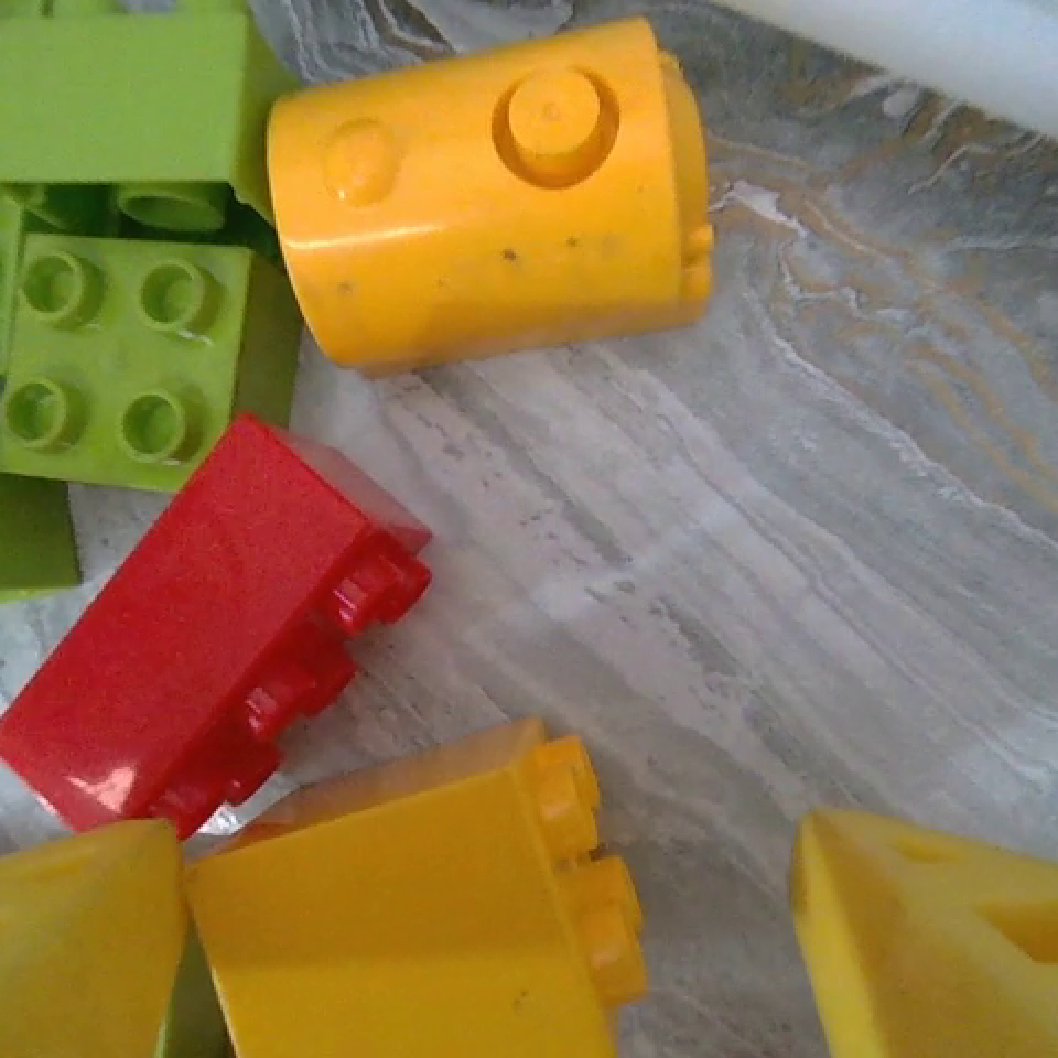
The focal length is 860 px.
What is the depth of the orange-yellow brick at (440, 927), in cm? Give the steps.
True span ~ 4.6 cm
Edges: (219, 996), (627, 869)
Span in pixels = sqrt((627 - 219)**2 + (996 - 869)**2) = 427 px
Distance from the camera = focal length * true span / span in pixels = 860 * 4.6 / 427 = 9.3 cm
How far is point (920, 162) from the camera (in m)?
0.113
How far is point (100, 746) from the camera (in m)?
0.094
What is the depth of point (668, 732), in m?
0.115
